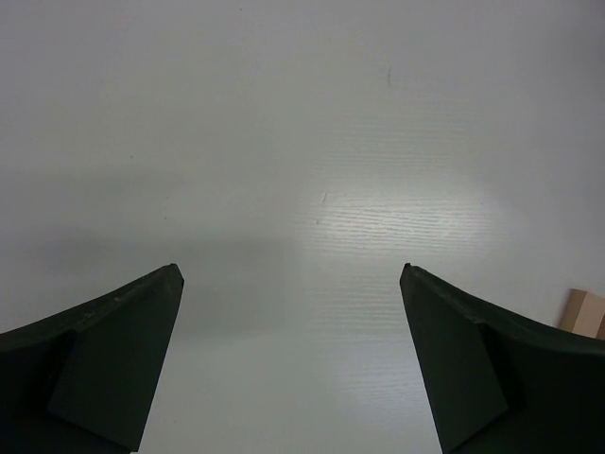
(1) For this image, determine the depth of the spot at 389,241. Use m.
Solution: Roughly 0.307m.
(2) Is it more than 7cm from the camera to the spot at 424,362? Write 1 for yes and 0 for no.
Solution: 1
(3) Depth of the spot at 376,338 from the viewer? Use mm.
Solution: Roughly 308mm.
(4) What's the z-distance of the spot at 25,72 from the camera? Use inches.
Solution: Roughly 10.6in.
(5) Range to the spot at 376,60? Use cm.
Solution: Roughly 30.3cm.
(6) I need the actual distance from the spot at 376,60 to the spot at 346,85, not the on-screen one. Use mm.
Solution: Roughly 34mm.
